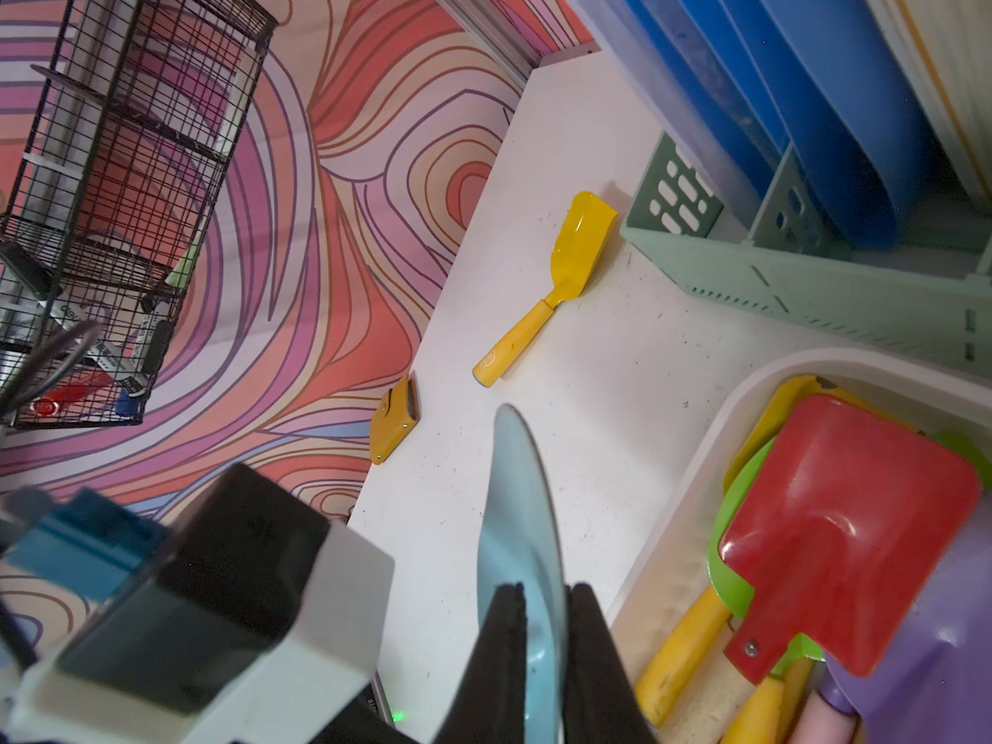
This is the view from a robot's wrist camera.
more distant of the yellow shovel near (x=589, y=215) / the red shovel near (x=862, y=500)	The yellow shovel.
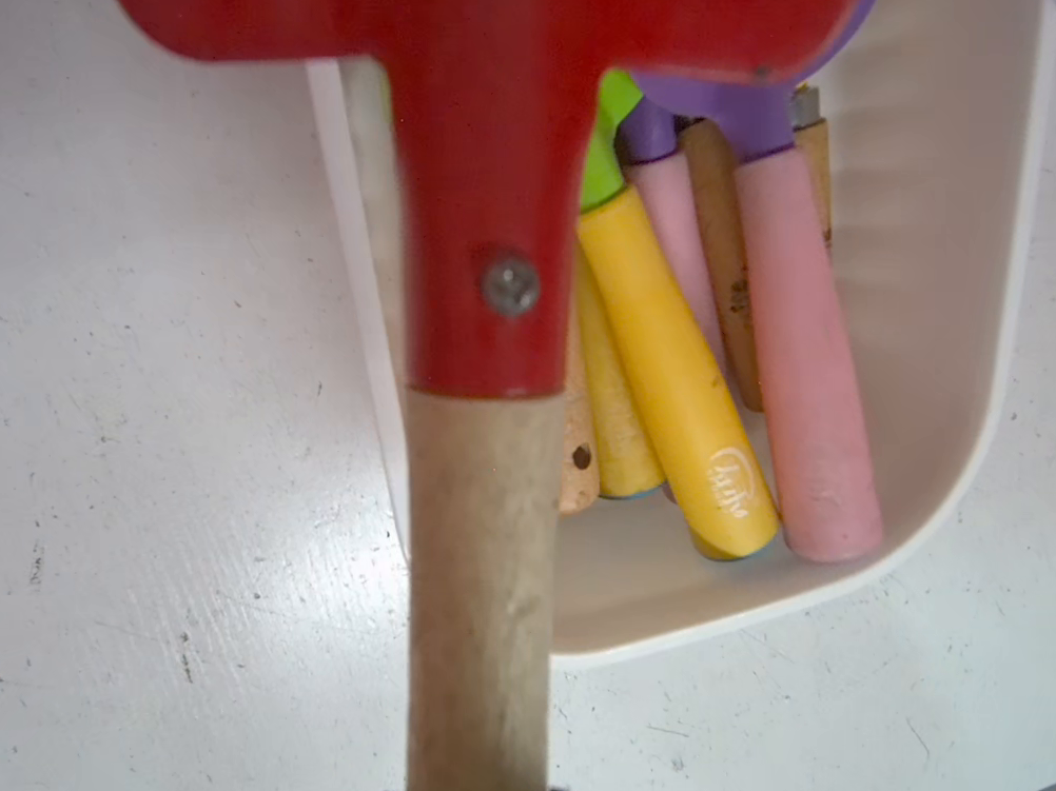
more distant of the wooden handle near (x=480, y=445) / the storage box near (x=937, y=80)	The storage box.
